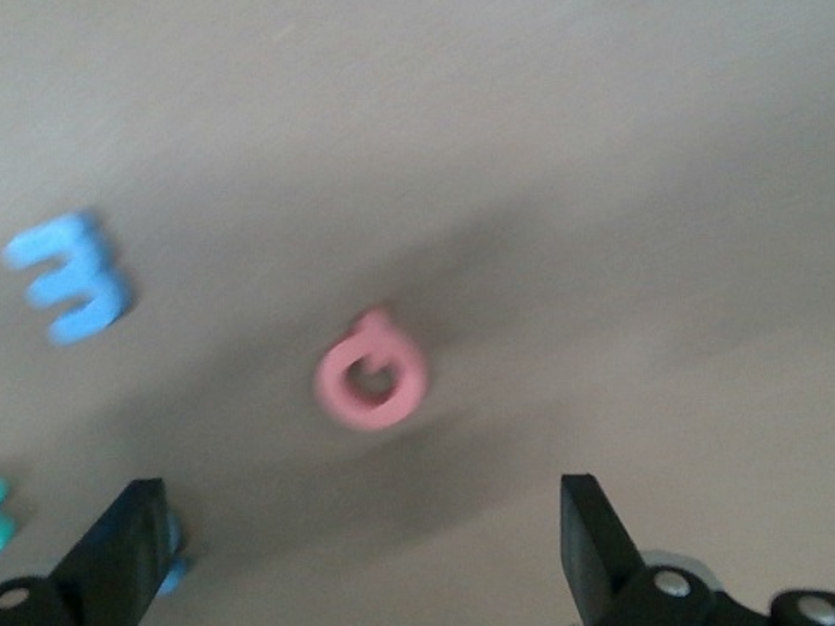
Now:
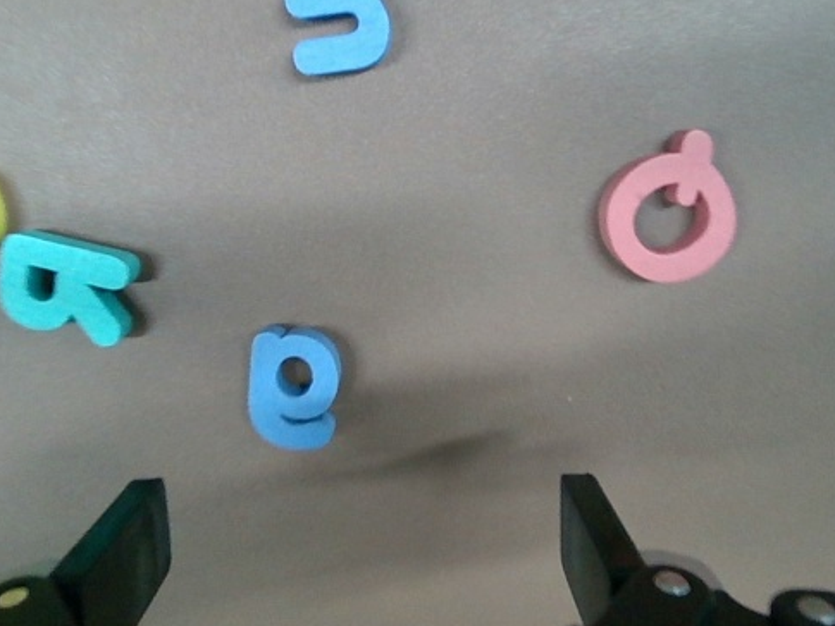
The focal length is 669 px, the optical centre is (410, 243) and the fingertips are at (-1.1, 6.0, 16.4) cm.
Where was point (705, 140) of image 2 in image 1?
[380, 314]
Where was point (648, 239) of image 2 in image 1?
[360, 399]
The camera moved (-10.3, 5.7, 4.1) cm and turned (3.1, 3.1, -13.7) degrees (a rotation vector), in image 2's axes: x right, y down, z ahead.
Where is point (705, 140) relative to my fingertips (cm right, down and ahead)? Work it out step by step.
Match in image 1: (380, 314)
Lens distortion: small
With the camera's turn undone = (380, 314) rotated by (-3.1, -3.1, 13.7) degrees = (323, 337)
Shift in x = 323 − 705 = -382 px
Pixels from centre = 323 − 410 = -87 px
Depth = (focal length × move right − pixels from centre × move ahead) ÷ shift = (669 × (-10.3) − (-87) × 4.1) ÷ (-382) = (-6890.7 − (-356.7)) ÷ (-382) = -6534 ÷ (-382) = 17.1 cm
Right of the camera = (x − centre x) × depth ÷ focal length = (705 − 410) × 17.1 ÷ 669 = 7.5 cm
Down from the camera = (y − centre y) × depth ÷ focal length = (140 − 243) × 17.1 ÷ 669 = -2.6 cm
From the fingertips = (right, down, depth) − fingertips = (7.5, -2.6, 17.1) − (-1.1, 6.0, 16.4) = (8.6, -8.6, 0.7) cm
Between the fingers? no
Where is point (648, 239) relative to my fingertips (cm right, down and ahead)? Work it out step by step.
Match in image 1: (360, 399)
Lens distortion: small
With the camera's turn undone = (360, 399) rotated by (-3.1, -3.1, 13.7) degrees = (282, 418)
Shift in x = 282 − 648 = -366 px
Pixels from centre = 282 − 410 = -128 px
Depth = (focal length × move right − pixels from centre × move ahead) ÷ shift = (669 × (-10.3) − (-128) × 4.1) ÷ (-366) = (-6890.7 − (-524.8)) ÷ (-366) = -6365.9 ÷ (-366) = 17.4 cm
Right of the camera = (x − centre x) × depth ÷ focal length = (648 − 410) × 17.4 ÷ 669 = 6.2 cm
Down from the camera = (y − centre y) × depth ÷ focal length = (239 − 243) × 17.4 ÷ 669 = -0.1 cm
From the fingertips = (right, down, depth) − fingertips = (6.2, -0.1, 17.4) − (-1.1, 6.0, 16.4) = (7.3, -6.1, 1.0) cm
Between the fingers? no
